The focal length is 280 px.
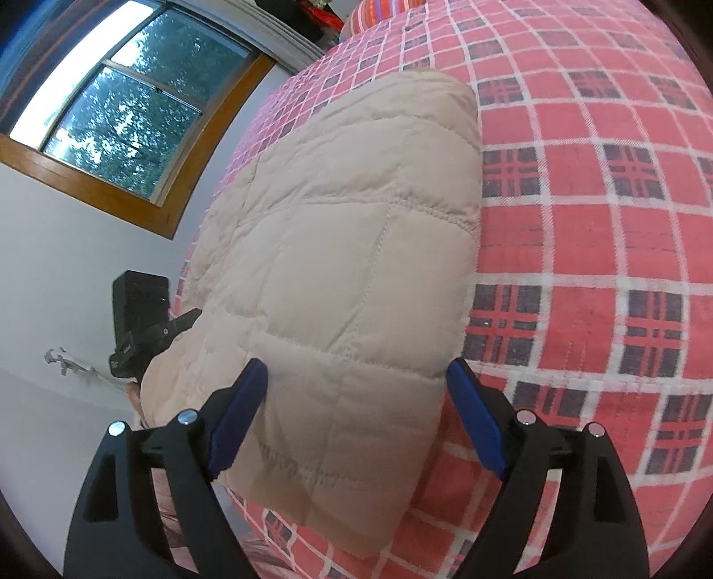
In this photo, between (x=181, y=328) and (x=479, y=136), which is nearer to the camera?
(x=479, y=136)

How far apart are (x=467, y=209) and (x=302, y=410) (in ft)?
0.409

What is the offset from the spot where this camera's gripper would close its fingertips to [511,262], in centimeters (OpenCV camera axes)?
(8.2, -5.3, 0.1)

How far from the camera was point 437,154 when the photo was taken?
0.132 m

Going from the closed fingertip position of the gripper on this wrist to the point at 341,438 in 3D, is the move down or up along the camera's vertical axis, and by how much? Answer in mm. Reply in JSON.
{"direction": "down", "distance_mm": 26}

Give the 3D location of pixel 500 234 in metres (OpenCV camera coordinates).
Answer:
(0.082, -0.033, 0.139)

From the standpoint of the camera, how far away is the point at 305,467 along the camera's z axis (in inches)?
4.12

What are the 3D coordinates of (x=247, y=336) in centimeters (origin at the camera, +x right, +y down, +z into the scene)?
(-5.8, 2.3, 13.6)

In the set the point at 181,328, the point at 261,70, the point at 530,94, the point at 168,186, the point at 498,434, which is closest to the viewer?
the point at 498,434

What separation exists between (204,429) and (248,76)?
201.5cm

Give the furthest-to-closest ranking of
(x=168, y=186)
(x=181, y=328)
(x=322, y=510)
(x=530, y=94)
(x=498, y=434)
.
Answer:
(x=168, y=186) → (x=181, y=328) → (x=530, y=94) → (x=322, y=510) → (x=498, y=434)

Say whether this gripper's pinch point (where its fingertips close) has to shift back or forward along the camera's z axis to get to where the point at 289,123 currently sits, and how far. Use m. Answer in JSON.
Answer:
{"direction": "forward", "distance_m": 0.330}

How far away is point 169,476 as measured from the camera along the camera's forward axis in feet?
0.150

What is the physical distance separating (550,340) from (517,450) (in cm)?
6.8

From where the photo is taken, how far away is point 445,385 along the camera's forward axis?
0.374 feet

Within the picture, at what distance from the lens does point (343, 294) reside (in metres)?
0.119

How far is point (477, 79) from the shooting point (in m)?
0.176

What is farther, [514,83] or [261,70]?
[261,70]

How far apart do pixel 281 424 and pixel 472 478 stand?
10.2 cm

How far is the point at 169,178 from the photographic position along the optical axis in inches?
44.25

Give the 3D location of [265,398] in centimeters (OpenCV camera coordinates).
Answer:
(-4.3, 4.9, 11.5)

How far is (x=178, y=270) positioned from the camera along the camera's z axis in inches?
46.56

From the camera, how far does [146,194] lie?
3.529 ft

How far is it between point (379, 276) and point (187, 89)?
192.3 centimetres

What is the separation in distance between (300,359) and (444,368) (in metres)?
0.063

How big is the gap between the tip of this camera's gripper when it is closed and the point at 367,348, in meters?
0.026

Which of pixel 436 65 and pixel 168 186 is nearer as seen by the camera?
pixel 436 65
